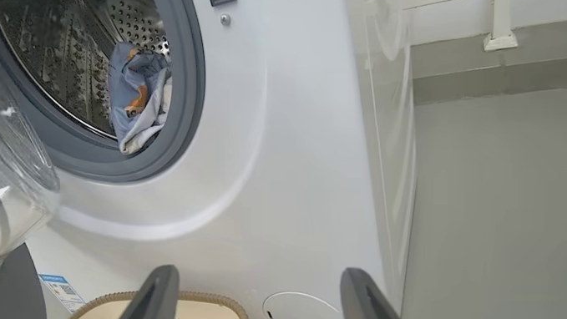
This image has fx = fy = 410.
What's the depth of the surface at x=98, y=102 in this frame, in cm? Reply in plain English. The distance between the lens and the surface at x=98, y=102 is 57.3 cm.
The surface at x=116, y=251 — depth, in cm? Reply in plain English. The distance from the camera to the surface at x=116, y=251 is 51.2 cm.
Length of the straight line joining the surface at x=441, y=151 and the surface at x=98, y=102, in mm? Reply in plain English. A straight line from the surface at x=441, y=151 to the surface at x=98, y=102 would be 627 mm long.
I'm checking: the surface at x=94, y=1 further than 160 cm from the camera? Nope.
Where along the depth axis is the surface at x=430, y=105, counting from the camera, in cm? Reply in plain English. The camera sees the surface at x=430, y=105 at a depth of 99.2 cm.
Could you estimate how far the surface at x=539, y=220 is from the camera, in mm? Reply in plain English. The z-distance from the camera to the surface at x=539, y=220 is 621 mm.
